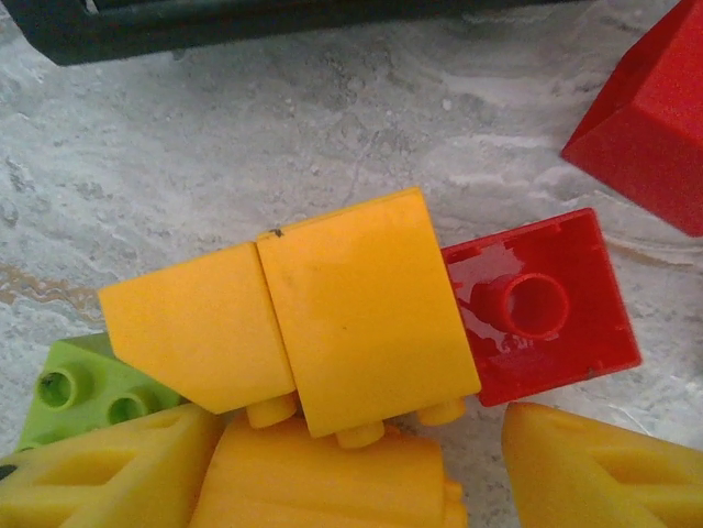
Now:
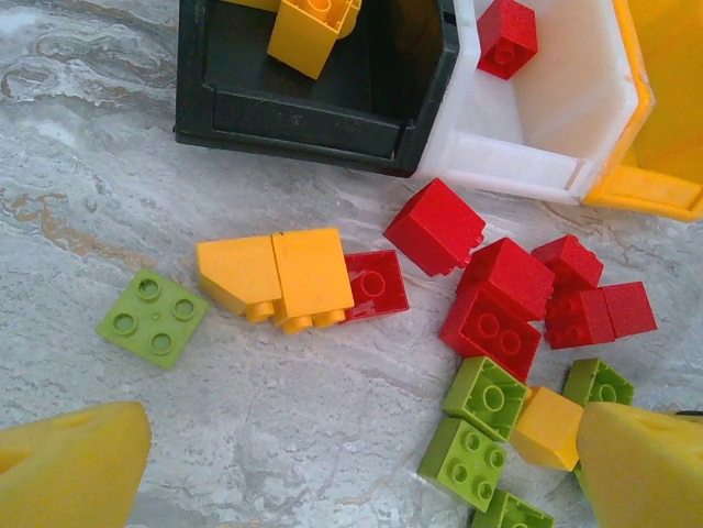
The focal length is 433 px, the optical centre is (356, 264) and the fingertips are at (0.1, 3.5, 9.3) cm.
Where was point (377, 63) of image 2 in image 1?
out of view
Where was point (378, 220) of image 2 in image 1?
[546, 124]
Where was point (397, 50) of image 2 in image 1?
out of view
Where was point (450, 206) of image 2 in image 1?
out of view
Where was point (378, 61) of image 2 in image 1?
out of view
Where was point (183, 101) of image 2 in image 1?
out of view
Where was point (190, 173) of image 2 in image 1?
[150, 115]
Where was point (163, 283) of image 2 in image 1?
[89, 368]
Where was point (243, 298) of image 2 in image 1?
[205, 403]
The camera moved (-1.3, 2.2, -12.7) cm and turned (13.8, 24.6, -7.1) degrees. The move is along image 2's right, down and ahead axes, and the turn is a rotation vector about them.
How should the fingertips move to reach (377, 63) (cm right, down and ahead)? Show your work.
In image 1: out of view, so can't triangulate
Depth ≈ 26.4 cm
Right of the camera = (x − centre x) × depth / focal length = (377 − 356) × 26.4 / 433 = 1.3 cm
Down from the camera = (y − centre y) × depth / focal length = (63 − 264) × 26.4 / 433 = -12.3 cm
Offset = (right, down, depth) − fingertips = (1.3, -12.3, 26.4) − (0.1, 3.5, 9.3) = (1.2, -15.8, 17.1) cm
Between the fingers? no
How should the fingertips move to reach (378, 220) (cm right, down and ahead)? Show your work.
In image 1: (546, 124)
Lens distortion: small
Without the rotation = (546, 124) rotated by (-13.8, -24.6, 7.1) degrees = (353, 252)
Shift in y = 252 − 220 = 32 px
Pixels from centre = 252 − 264 = -12 px
Depth = (focal length × move down − pixels from centre × move ahead) / shift = (433 × 2.2 − (-12) × (-12.7)) / 32 = (952.6 − 152.4) / 32 = 800.2 / 32 = 25.0 cm
Right of the camera = (x − centre x) × depth / focal length = (378 − 356) × 25.0 / 433 = 1.3 cm
Down from the camera = (y − centre y) × depth / focal length = (220 − 264) × 25.0 / 433 = -2.5 cm
Offset = (right, down, depth) − fingertips = (1.3, -2.5, 25.0) − (0.1, 3.5, 9.3) = (1.2, -6.0, 15.7) cm
Between the fingers? no
